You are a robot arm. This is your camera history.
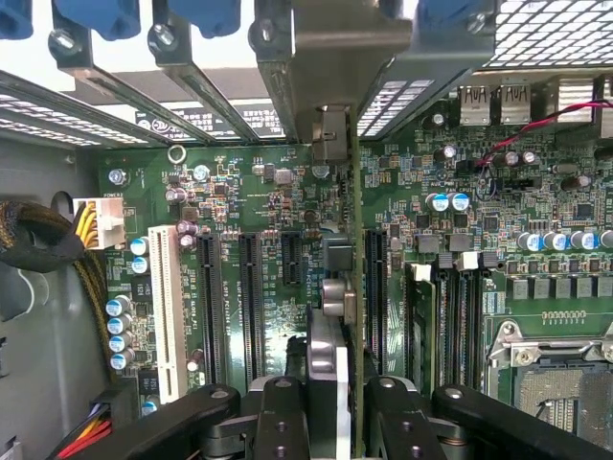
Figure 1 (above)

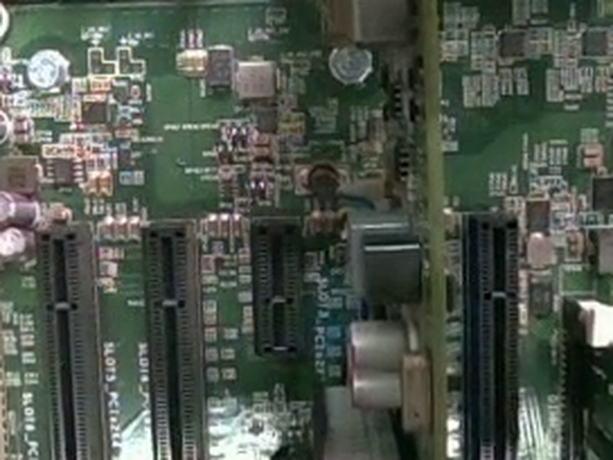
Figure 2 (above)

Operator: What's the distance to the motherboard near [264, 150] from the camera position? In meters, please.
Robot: 0.171 m.
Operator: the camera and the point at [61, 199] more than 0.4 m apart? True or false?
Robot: False.
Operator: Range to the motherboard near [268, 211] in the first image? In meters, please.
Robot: 0.185 m.
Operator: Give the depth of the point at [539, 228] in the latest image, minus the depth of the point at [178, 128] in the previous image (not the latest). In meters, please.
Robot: 0.024 m.
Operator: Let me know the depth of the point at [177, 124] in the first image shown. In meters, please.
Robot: 0.140 m.
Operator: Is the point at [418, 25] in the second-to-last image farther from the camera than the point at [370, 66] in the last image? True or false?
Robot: False.
